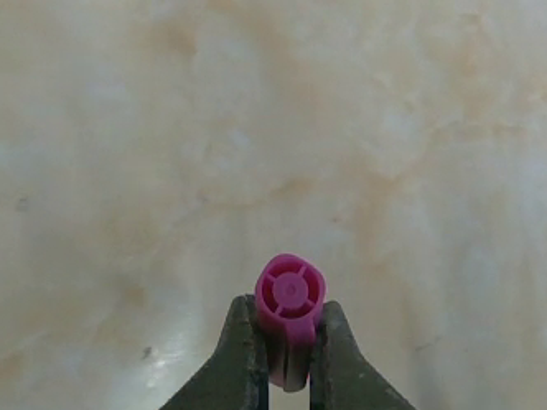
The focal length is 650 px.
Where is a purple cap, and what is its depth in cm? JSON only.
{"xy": [292, 287], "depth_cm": 12.1}
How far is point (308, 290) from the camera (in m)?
0.123
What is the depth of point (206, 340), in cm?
18.8
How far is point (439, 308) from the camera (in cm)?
23.6
